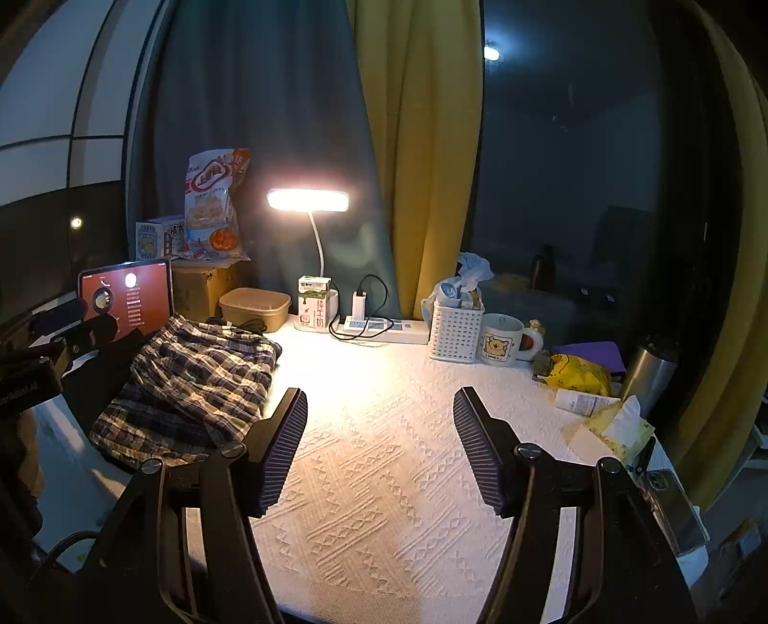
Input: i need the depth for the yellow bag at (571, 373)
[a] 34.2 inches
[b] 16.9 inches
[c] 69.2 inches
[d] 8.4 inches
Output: [b] 16.9 inches
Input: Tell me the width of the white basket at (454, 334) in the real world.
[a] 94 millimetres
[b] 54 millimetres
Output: [a] 94 millimetres
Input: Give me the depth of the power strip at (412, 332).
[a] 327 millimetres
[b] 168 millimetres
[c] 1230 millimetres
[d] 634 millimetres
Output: [d] 634 millimetres
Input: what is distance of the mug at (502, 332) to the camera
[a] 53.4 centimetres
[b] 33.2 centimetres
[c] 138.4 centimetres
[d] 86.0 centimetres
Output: [a] 53.4 centimetres
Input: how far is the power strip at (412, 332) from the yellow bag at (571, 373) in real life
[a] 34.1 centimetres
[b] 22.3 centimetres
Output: [a] 34.1 centimetres
